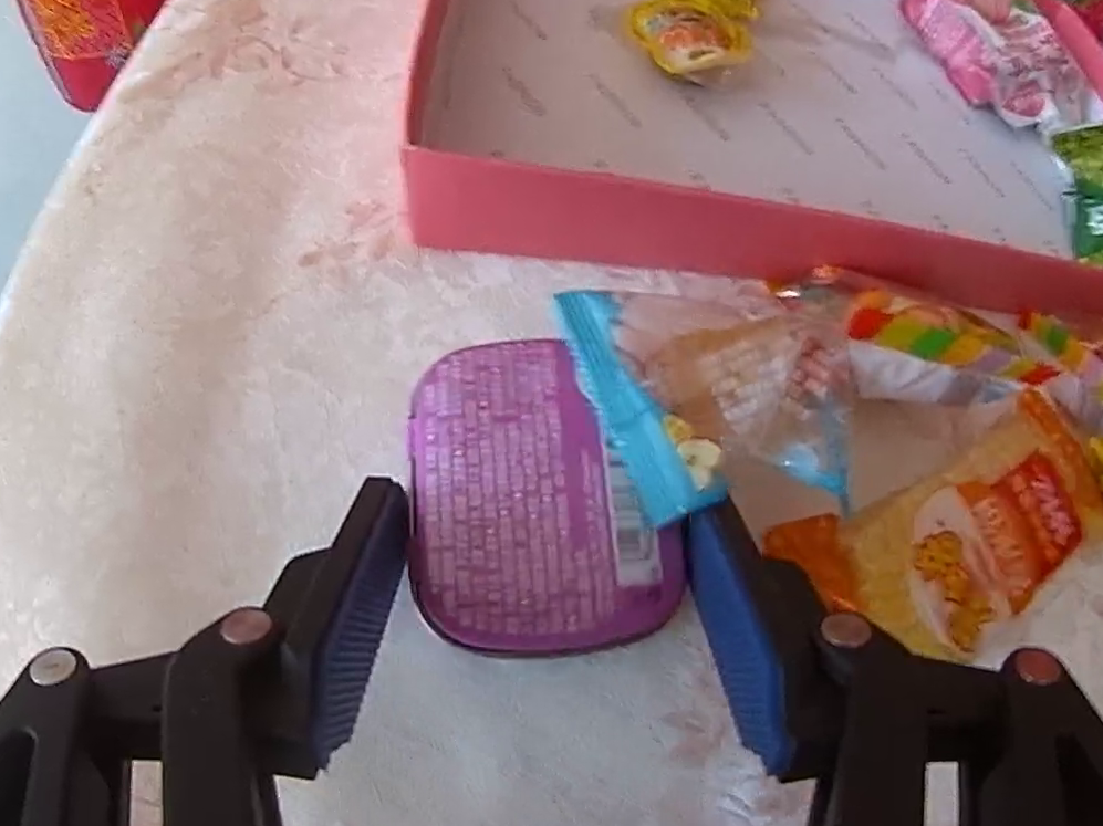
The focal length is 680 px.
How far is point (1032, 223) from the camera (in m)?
0.186
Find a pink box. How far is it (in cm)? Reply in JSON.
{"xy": [545, 138], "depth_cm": 17.6}
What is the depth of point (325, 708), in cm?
6.7
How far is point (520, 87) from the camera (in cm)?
18.5
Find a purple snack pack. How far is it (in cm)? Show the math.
Position in the image: (533, 553)
Endpoints: (413, 497), (633, 497)
Span in pixels = 633 - 413 = 220 px
Real span ≈ 3.5 cm
Depth = focal length · real span / span in pixels = 680 · 3.5 / 220 = 10.8 cm
